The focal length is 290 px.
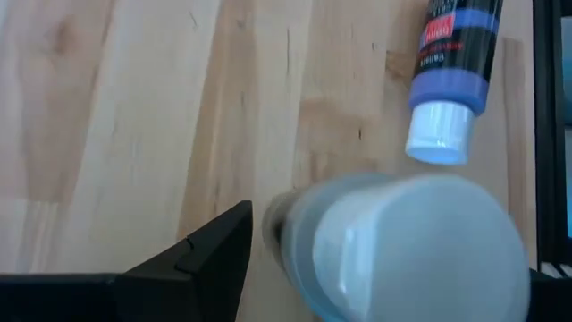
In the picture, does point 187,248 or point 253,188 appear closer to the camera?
point 187,248

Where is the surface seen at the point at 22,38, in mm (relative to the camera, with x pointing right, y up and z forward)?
(-112, 53, 121)

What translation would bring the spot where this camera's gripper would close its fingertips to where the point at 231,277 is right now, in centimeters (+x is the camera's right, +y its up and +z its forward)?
(-2.6, -1.3, -2.8)

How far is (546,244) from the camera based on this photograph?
0.159 metres

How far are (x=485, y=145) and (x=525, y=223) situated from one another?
4.8 cm

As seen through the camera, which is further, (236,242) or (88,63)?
(88,63)

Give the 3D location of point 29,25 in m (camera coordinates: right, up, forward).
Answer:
(-0.110, 0.059, 0.123)

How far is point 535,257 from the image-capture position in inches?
6.18

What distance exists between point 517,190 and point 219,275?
0.562 feet

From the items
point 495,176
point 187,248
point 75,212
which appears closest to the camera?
point 187,248

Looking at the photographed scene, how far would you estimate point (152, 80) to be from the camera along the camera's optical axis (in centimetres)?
13.0

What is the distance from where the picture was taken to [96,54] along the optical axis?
4.97 inches

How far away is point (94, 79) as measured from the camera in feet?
0.410

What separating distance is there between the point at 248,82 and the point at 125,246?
0.090m

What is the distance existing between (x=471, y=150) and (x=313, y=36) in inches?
4.18

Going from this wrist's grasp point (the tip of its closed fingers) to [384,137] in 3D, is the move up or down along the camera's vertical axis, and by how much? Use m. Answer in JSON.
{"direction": "up", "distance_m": 0.033}

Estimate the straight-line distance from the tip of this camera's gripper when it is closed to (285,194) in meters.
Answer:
0.028

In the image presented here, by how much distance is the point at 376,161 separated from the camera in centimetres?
14.6

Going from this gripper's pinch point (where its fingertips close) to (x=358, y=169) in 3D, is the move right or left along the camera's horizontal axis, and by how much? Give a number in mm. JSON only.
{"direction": "right", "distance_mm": 25}

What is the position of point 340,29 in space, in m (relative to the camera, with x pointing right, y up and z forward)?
(0.027, 0.071, 0.152)

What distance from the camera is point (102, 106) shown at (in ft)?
0.408

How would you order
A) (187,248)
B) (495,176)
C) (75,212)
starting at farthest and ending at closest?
(495,176)
(75,212)
(187,248)

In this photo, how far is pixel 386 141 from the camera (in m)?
0.149

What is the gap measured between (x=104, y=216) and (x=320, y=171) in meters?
0.096

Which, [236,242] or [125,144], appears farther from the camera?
[125,144]

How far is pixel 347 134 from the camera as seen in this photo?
0.476ft

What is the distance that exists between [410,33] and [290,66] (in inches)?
2.90
